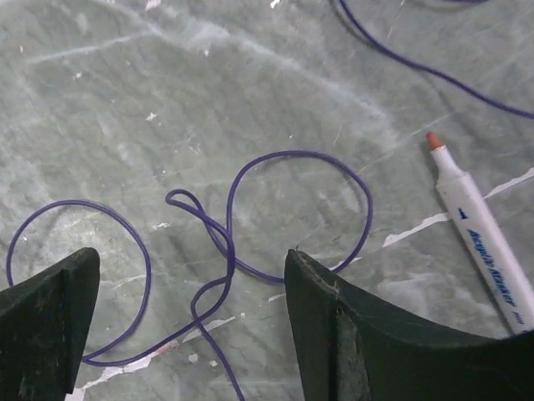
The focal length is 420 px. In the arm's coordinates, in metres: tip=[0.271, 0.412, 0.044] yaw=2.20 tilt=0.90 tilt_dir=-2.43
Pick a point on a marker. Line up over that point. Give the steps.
Marker: at (509, 284)
Spot straight below the gripper: (202, 253)
Error right in the picture ≈ 0.118 m
Error up in the picture ≈ -0.010 m
Picture right, in the arm's axes = (cos(yaw), sin(yaw)) = (cos(2.20), sin(2.20)) = (-0.589, 0.808)
Picture up, in the arm's axes = (-sin(yaw), cos(yaw)) = (-0.808, -0.589)
Move = error right × picture right + error up × picture up = 0.118 × (-0.589, 0.808) + (-0.010) × (-0.808, -0.589) = (-0.061, 0.101) m
Goal = tip + move = (0.271, 0.412) + (-0.061, 0.101) = (0.210, 0.513) m
Length of the move = √((-0.061)² + 0.101²) = 0.118 m
Lined up before the move (within 0.02 m)? 0.118 ≥ 0.02, so no
